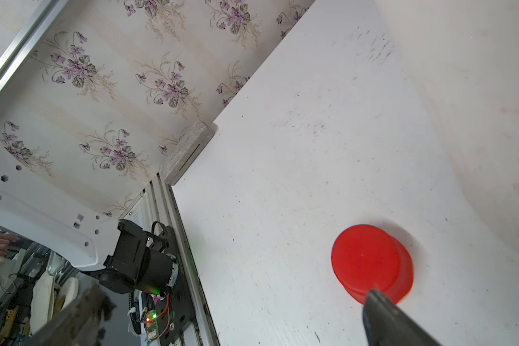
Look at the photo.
How far does the TCP still need to travel forward to reach the level of the red lid in metres?
=> 0.117 m
My fingers vs the red lid: how far apart, left to right in metres?
=> Right by 0.134 m
